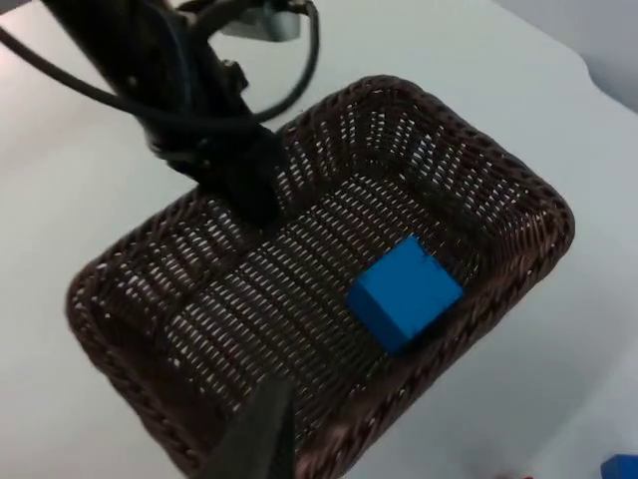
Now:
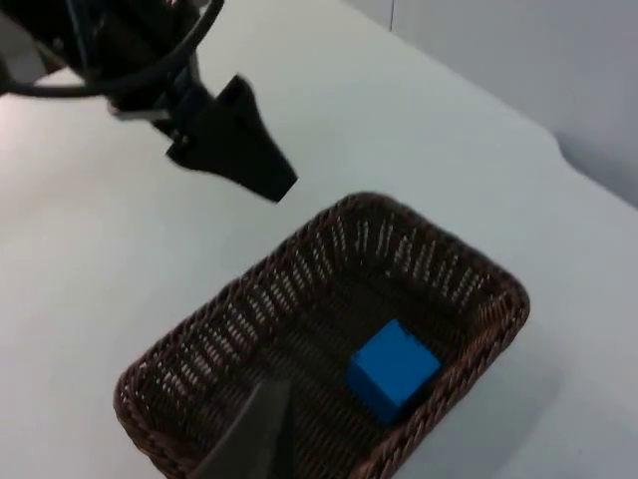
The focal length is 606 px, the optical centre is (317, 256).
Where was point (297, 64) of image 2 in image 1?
out of view
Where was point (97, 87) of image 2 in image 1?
moved
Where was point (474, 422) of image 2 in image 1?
[494, 361]
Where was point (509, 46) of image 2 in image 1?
out of view
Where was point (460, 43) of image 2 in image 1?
out of view
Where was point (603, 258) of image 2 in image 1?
out of view
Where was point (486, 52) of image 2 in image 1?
out of view
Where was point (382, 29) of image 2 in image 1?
out of view
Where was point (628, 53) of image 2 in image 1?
out of view
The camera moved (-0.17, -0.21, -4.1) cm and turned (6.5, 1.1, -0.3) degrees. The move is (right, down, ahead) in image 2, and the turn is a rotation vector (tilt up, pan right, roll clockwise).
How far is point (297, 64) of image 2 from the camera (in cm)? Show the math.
Same point in image 1: out of view, so can't triangulate
Depth by eye: about 78.9 cm
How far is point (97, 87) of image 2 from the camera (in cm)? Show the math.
Same point in image 1: it moved, so can't triangulate
Depth by eye: about 30.2 cm
